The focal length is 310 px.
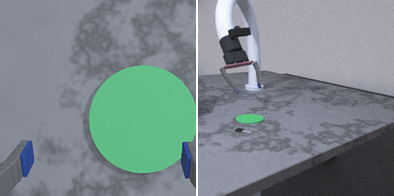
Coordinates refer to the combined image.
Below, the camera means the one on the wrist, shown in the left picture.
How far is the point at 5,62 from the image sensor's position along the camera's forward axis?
0.30 meters

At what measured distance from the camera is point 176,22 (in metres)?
0.27

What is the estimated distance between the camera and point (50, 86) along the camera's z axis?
282 mm

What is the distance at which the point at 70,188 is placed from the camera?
261mm

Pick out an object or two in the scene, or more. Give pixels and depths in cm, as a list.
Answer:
- coaster (142,119): 25.5 cm

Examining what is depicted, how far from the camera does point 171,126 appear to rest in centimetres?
24.9

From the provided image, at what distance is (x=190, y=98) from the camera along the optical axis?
0.821ft

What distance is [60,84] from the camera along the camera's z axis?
28.1 centimetres
